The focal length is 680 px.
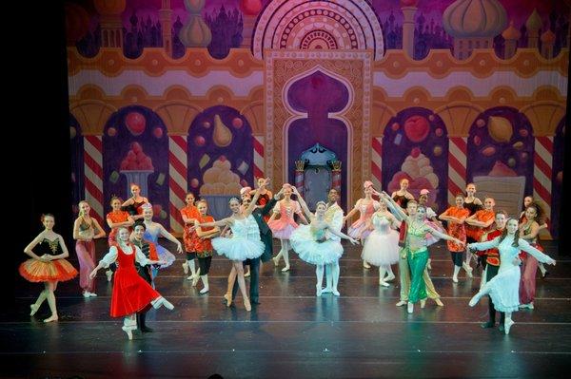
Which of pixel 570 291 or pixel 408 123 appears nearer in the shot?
pixel 570 291

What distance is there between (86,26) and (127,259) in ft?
25.3

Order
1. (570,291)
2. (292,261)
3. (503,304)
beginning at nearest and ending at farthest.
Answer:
(503,304) < (570,291) < (292,261)

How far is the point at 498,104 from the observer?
1371 cm

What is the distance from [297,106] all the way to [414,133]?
2.43m

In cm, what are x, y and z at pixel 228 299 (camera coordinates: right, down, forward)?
(-74, 144, 889)

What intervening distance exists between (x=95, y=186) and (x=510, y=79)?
341 inches

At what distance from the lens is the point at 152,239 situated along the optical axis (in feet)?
31.3

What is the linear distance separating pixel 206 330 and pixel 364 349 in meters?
1.90

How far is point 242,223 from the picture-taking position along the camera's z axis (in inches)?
344

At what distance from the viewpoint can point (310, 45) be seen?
13.6m

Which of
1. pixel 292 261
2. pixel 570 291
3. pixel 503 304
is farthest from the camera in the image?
pixel 292 261

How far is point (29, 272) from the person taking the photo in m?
8.42

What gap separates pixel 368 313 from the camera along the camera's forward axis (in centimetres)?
862

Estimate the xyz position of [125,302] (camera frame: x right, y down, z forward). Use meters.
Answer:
(-1.74, 1.23, 7.41)

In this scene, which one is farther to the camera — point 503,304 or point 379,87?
point 379,87

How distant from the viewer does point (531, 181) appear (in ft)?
45.3

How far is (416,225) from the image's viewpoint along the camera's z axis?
8.46 metres

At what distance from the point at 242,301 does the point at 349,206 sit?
17.3 feet

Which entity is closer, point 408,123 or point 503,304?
point 503,304

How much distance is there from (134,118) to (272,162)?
9.66ft

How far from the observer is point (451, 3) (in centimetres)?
1344

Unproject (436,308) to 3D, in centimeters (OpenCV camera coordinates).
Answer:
(196, 155, 887)
